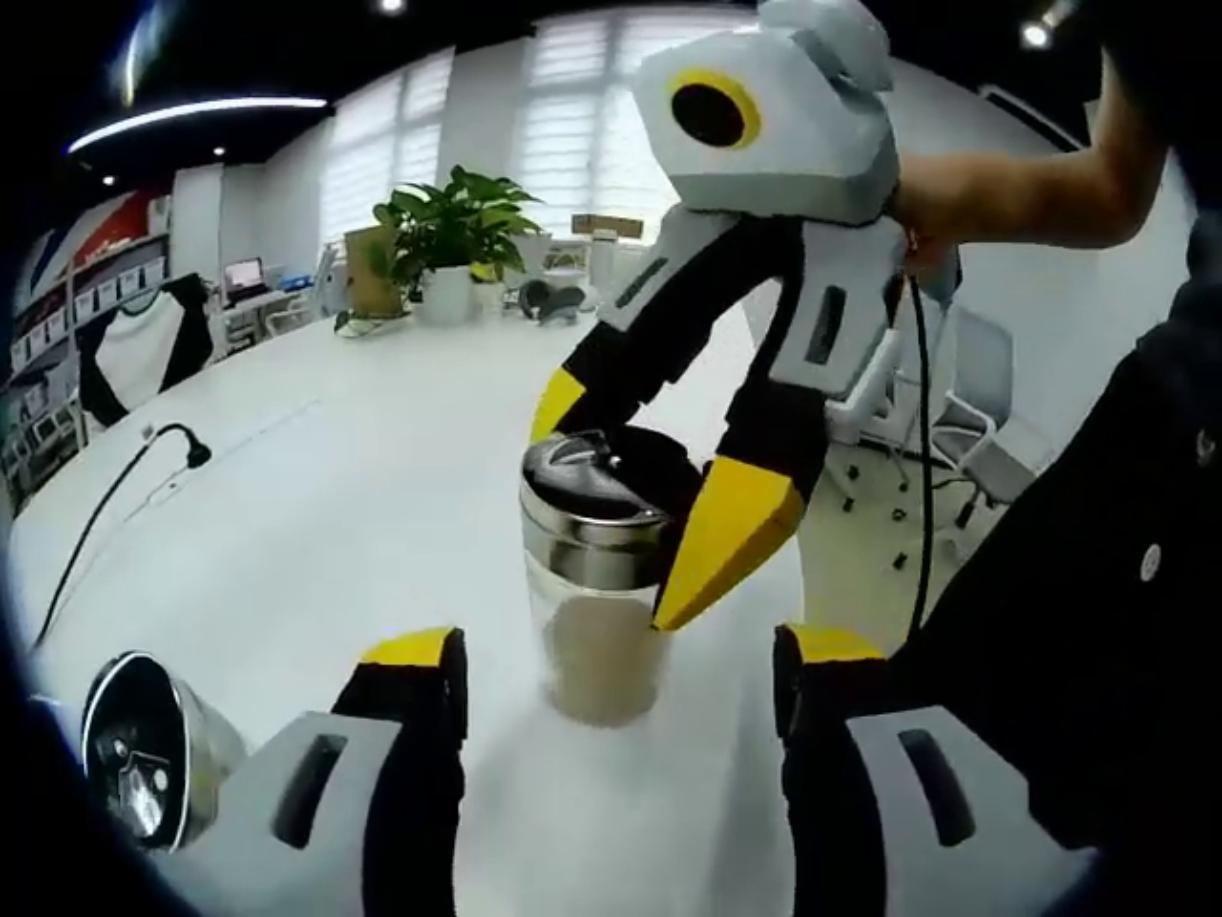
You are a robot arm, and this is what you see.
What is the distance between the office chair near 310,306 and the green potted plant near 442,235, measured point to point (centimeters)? Around 208.4 centimeters.
